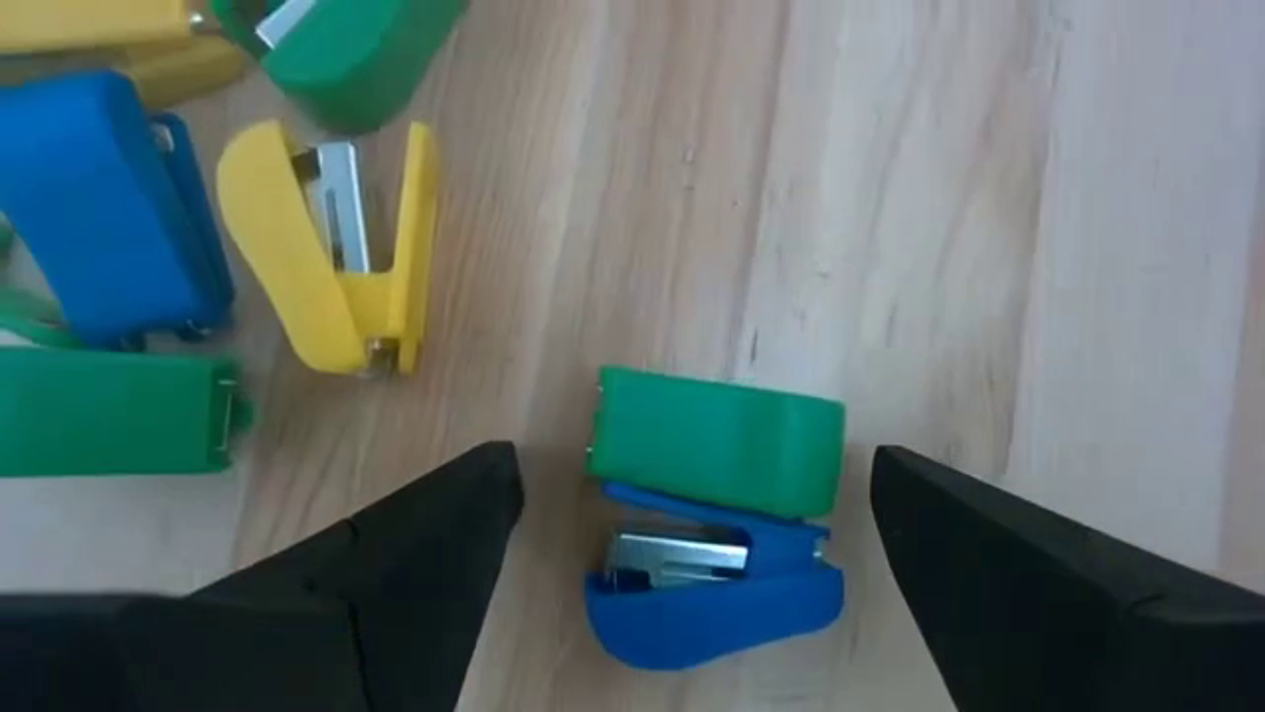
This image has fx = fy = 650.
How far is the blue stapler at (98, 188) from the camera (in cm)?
7.2
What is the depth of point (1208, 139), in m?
0.101
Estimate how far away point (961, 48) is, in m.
0.098
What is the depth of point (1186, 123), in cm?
10.1
